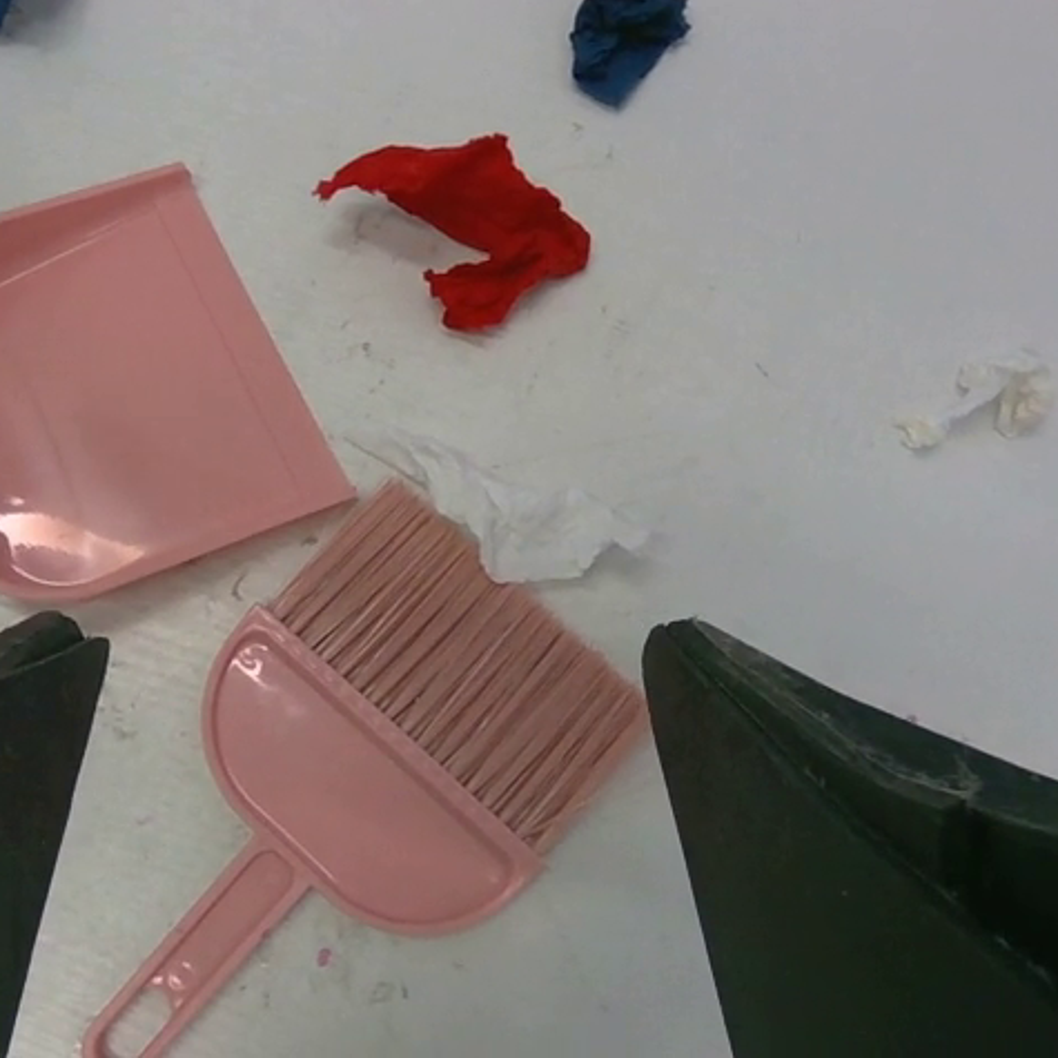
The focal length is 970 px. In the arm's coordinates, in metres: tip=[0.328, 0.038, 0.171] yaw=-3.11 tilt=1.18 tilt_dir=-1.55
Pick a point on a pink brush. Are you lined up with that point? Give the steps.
Pink brush: at (424, 725)
Where the gripper would land if lowered vertically: (351, 736)
Error right in the picture ≈ 0.023 m
Error up in the picture ≈ 0.003 m
Picture right, in the arm's axes = (cos(yaw), sin(yaw)) = (cos(-3.11), sin(-3.11)) = (-1.000, -0.032)
Picture up, in the arm's axes = (-sin(yaw), cos(yaw)) = (0.032, -1.000)
Move = error right × picture right + error up × picture up = 0.023 × (-1.000, -0.032) + 0.003 × (0.032, -1.000) = (-0.023, -0.004) m
New position = tip + move = (0.328, 0.038) + (-0.023, -0.004) = (0.305, 0.034) m
Distance to move = √((-0.023)² + (-0.004)²) = 0.023 m
Lined up (within 0.02 m)? 0.023 ≥ 0.02, so no
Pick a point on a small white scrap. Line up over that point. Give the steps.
Small white scrap: at (542, 529)
Where the gripper would land if lowered vertically: (351, 736)
Error right in the picture ≈ 0.062 m
Error up in the picture ≈ 0.067 m
Picture right, in the arm's axes = (cos(yaw), sin(yaw)) = (cos(-3.11), sin(-3.11)) = (-1.000, -0.032)
Picture up, in the arm's axes = (-sin(yaw), cos(yaw)) = (0.032, -1.000)
Move = error right × picture right + error up × picture up = 0.062 × (-1.000, -0.032) + 0.067 × (0.032, -1.000) = (-0.060, -0.069) m
New position = tip + move = (0.328, 0.038) + (-0.060, -0.069) = (0.268, -0.031) m
Distance to move = √((-0.060)² + (-0.069)²) = 0.091 m
Lined up to begin with (within 0.02 m)? 0.091 ≥ 0.02, so no
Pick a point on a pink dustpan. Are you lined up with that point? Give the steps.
Pink dustpan: at (90, 422)
Where the gripper would land if lowered vertically: (351, 736)
Error right in the picture ≈ -0.093 m
Error up in the picture ≈ 0.105 m
Picture right, in the arm's axes = (cos(yaw), sin(yaw)) = (cos(-3.11), sin(-3.11)) = (-1.000, -0.032)
Picture up, in the arm's axes = (-sin(yaw), cos(yaw)) = (0.032, -1.000)
Move = error right × picture right + error up × picture up = -0.093 × (-1.000, -0.032) + 0.105 × (0.032, -1.000) = (0.096, -0.102) m
New position = tip + move = (0.328, 0.038) + (0.096, -0.102) = (0.424, -0.064) m
Distance to move = √(0.096² + (-0.102)²) = 0.140 m
Lined up (within 0.02 m)? 0.140 ≥ 0.02, so no
